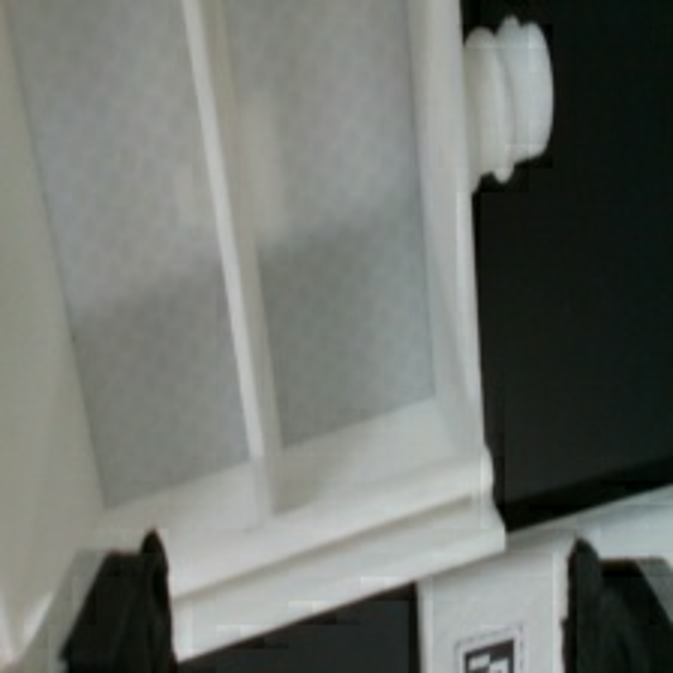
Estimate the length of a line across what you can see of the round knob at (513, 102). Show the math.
Actual span: about 2.2 cm
Edges: (465, 105), (549, 100)
Span in pixels = sqrt((549 - 465)^2 + (105 - 100)^2) = 84 px
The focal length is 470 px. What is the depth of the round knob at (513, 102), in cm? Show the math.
Depth = focal length * actual span / span in pixels = 470 * 2.2 / 84 = 12.3 cm
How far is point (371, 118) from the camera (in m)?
0.159
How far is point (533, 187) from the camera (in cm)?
16.9
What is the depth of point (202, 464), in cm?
17.4
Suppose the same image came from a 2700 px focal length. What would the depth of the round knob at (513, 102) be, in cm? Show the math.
Depth = focal length * actual span / span in pixels = 2700 * 2.2 / 84 = 70.7 cm
